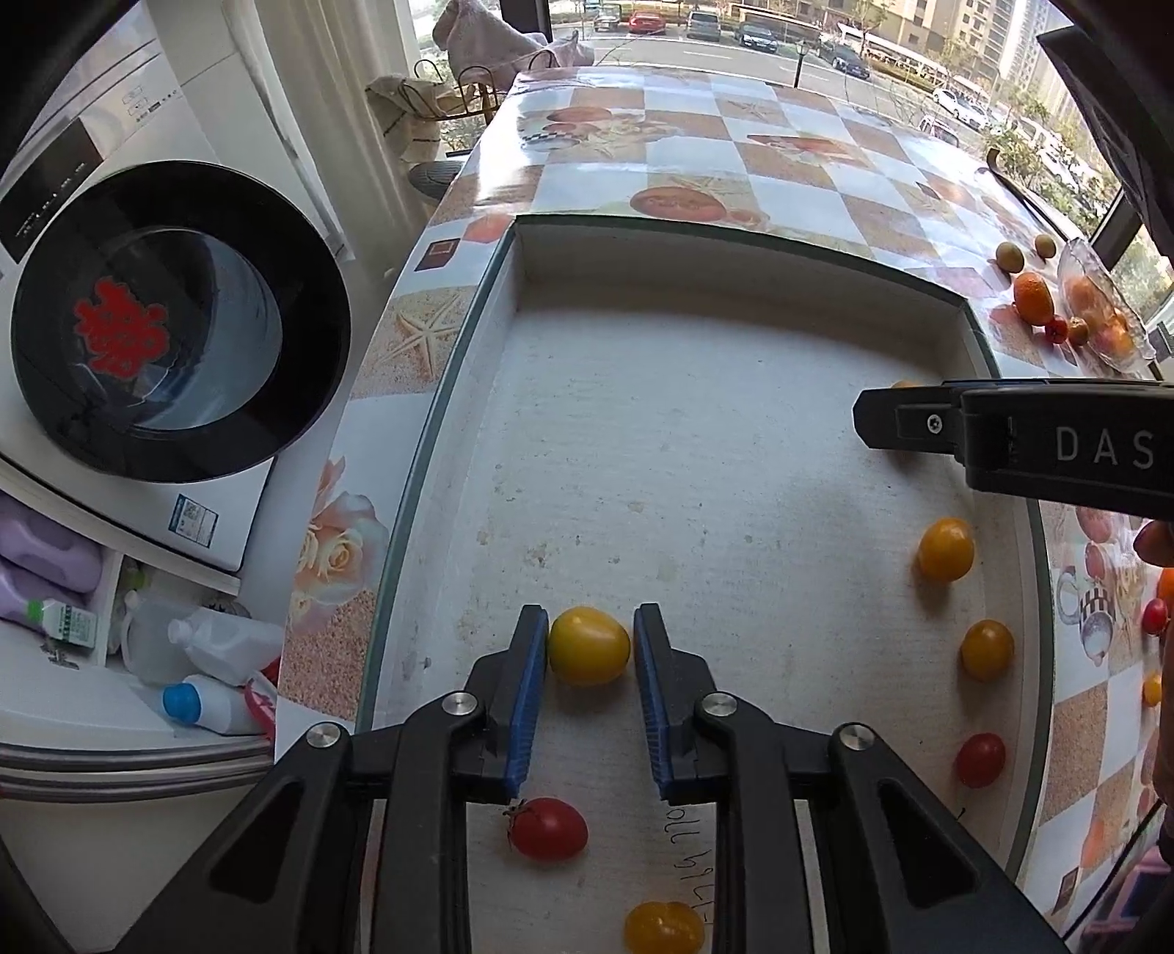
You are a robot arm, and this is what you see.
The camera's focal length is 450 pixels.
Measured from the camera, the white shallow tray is 0.158 meters away.
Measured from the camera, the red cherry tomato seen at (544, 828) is 0.096 meters away.
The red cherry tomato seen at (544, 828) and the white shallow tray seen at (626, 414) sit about 0.135 meters from each other.
